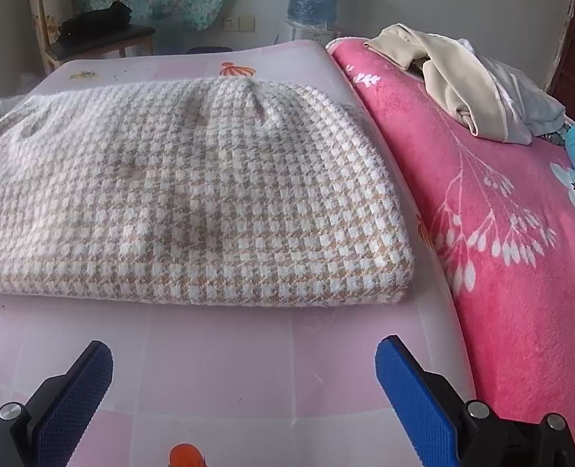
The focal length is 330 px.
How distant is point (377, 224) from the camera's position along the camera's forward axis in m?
0.234

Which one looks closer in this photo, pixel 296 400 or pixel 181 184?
pixel 296 400

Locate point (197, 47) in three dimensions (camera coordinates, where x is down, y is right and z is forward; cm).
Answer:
(-103.5, -45.9, 153.8)

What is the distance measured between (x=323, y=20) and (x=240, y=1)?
462 millimetres

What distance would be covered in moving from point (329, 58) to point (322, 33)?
1.142m

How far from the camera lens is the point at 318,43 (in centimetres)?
58.7

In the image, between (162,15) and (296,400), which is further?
(162,15)

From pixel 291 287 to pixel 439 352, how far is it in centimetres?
11.6

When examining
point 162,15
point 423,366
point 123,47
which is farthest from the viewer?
point 162,15

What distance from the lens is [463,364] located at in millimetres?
201

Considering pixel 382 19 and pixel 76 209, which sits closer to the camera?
pixel 76 209

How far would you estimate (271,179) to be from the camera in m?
0.253

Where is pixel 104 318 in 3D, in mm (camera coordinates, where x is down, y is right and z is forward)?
(59, -127, 197)

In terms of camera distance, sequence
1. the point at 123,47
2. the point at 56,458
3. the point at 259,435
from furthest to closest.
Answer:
the point at 123,47
the point at 259,435
the point at 56,458

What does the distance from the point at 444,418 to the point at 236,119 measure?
287 mm

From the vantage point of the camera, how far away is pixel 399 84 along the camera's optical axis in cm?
45.3

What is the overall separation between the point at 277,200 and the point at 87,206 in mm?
143

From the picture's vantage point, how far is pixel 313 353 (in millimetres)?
199

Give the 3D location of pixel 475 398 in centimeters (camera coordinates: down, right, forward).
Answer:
(11.9, 14.7, 19.3)

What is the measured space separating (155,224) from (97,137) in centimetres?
11.4

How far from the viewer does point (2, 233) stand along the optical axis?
0.197 metres

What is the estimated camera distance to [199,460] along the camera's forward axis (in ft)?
0.478

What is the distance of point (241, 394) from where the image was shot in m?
0.175
